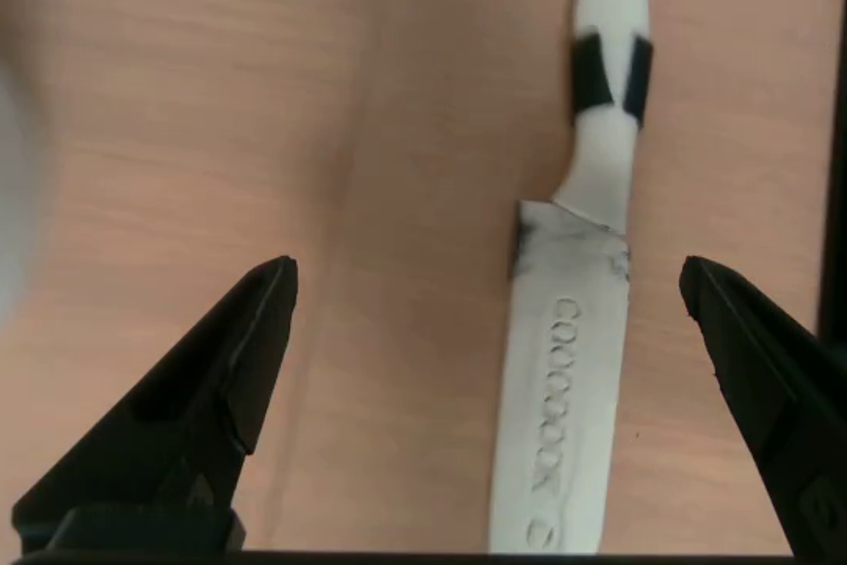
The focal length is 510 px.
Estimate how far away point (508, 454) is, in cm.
21.0
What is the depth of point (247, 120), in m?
0.237
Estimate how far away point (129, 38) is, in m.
0.240
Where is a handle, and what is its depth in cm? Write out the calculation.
Position in the image: (610, 52)
Edge pixels: (574, 111), (641, 118)
Span in the image = sqrt((641 - 574)^2 + (118 - 111)^2) = 67 px
Actual span ≈ 3.1 cm
Distance = focal length * actual span / span in the image = 510 * 3.1 / 67 = 23.6 cm
